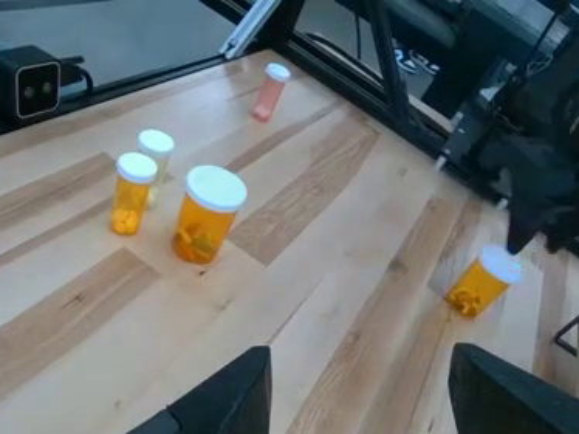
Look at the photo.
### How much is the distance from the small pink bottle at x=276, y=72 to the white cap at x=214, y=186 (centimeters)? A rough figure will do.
27 centimeters

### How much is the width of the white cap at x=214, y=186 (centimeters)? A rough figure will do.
4 centimeters

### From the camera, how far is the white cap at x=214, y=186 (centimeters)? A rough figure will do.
36 centimeters

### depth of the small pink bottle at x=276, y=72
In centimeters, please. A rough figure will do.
57 centimeters

